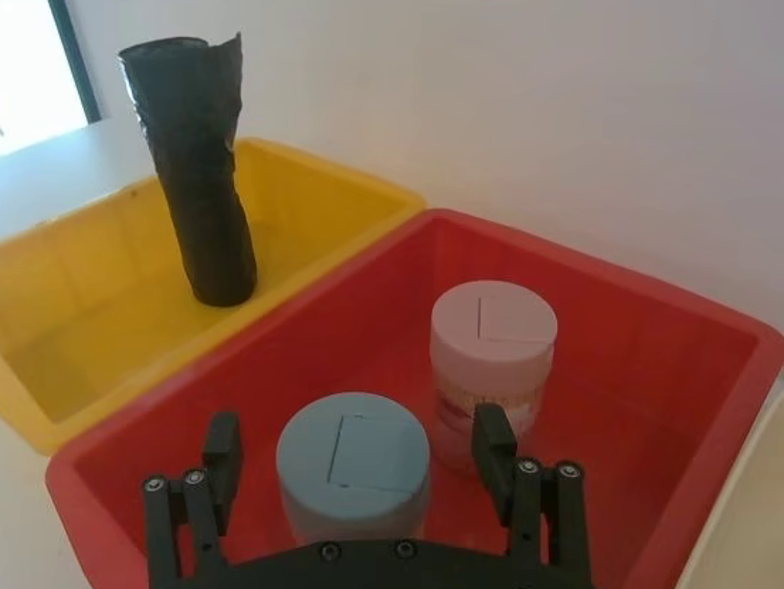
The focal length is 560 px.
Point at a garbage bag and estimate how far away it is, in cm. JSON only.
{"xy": [183, 81], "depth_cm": 28.1}
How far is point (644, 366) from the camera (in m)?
0.265
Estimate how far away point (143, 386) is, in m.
0.229
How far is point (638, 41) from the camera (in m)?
0.273
